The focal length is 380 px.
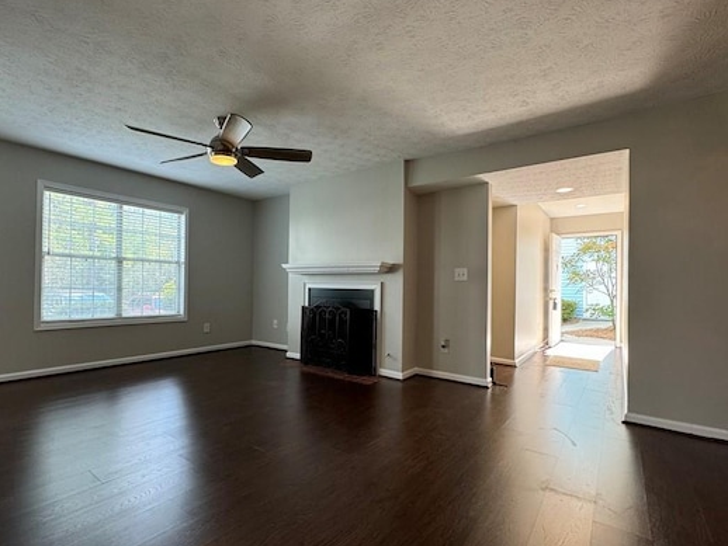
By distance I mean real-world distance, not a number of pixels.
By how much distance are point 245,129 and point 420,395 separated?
293cm

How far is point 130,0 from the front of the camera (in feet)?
6.09

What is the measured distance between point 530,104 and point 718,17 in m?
1.09

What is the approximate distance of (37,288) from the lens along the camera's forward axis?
388cm

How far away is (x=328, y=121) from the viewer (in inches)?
132

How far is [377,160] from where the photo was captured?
4.46m

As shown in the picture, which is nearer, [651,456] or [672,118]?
[651,456]

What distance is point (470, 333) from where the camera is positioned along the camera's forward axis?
4.32 m

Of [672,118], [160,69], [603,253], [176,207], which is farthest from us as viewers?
[603,253]

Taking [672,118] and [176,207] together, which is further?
[176,207]

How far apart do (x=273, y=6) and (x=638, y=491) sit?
10.4 ft

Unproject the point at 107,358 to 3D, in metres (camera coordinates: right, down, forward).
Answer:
(-3.25, 1.08, 4.48)

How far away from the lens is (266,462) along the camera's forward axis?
222 cm

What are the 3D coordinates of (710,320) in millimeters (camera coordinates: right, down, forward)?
(2525, 357, 2984)

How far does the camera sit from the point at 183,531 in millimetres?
1557

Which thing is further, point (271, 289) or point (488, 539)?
point (271, 289)

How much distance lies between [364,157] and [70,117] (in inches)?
111

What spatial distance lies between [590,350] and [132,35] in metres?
7.38

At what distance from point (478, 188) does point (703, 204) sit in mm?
1893

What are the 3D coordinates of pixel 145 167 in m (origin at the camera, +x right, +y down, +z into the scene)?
(-2.78, -1.33, 4.61)

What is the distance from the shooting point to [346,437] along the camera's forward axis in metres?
2.66

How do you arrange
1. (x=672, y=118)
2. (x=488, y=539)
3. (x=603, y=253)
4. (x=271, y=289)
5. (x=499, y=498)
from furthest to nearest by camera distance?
(x=603, y=253), (x=271, y=289), (x=672, y=118), (x=499, y=498), (x=488, y=539)

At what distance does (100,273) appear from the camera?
447cm
